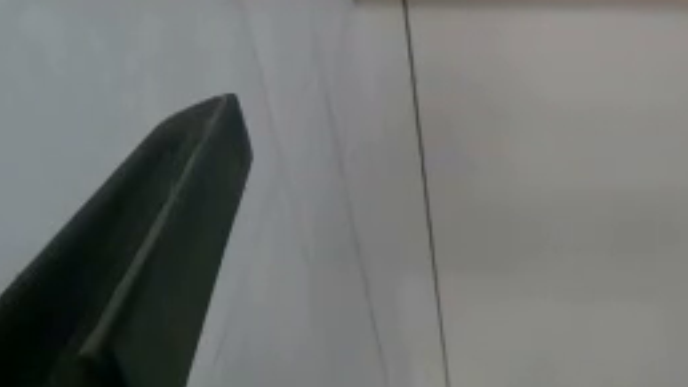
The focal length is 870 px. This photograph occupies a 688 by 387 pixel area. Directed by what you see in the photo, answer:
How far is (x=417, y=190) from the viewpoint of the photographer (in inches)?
28.37

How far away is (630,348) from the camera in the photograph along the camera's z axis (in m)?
0.846

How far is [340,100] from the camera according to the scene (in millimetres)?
554

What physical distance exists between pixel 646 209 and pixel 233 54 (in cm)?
45.3

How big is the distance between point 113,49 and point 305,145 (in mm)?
211

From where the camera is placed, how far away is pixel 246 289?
1.319 feet

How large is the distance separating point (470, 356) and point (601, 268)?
184 mm

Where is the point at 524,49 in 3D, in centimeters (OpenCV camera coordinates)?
(12.8, -10.2, 59.9)

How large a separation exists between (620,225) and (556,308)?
128 mm

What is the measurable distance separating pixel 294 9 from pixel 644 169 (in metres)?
0.353

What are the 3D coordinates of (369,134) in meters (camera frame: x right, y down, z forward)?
(0.021, -0.043, 0.633)

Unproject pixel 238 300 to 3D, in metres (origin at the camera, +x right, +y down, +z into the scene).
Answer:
(-0.043, 0.045, 0.392)

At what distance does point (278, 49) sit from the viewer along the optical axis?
0.430 m

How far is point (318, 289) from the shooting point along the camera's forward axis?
53.1 centimetres

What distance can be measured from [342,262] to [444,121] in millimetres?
145

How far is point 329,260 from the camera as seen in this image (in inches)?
21.60

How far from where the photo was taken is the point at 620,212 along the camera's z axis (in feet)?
2.332

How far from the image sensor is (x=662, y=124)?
2.078ft
